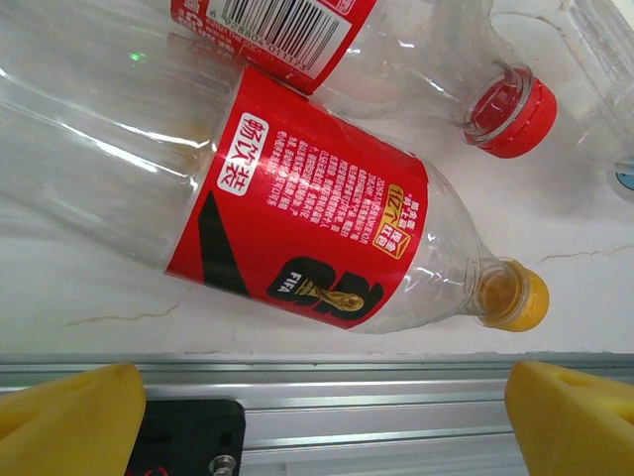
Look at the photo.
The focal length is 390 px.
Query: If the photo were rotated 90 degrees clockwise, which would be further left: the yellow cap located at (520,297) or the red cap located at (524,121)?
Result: the yellow cap
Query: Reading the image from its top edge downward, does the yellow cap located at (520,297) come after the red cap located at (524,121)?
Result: yes
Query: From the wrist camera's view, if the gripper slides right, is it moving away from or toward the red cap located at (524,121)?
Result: toward
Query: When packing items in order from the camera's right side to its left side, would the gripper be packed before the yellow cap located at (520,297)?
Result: no
